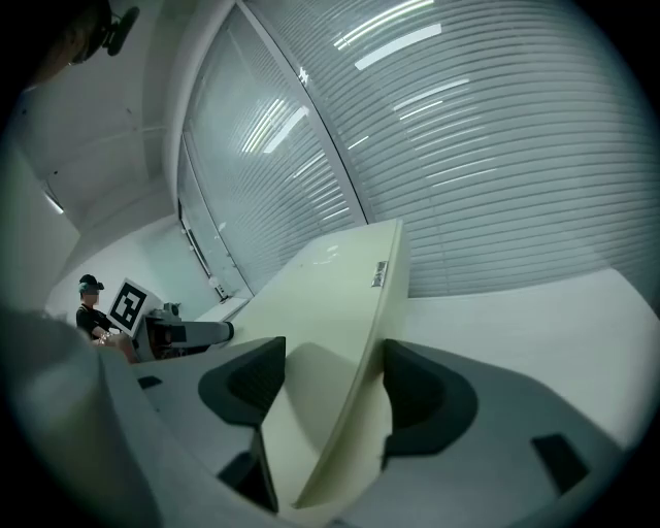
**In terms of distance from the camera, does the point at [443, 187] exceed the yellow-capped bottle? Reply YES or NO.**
I can't answer that: there isn't a yellow-capped bottle in the photo.

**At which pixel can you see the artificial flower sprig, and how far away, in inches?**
I don't see an artificial flower sprig.

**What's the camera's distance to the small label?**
Roughly 4.5in.

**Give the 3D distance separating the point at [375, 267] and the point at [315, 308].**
2.2in

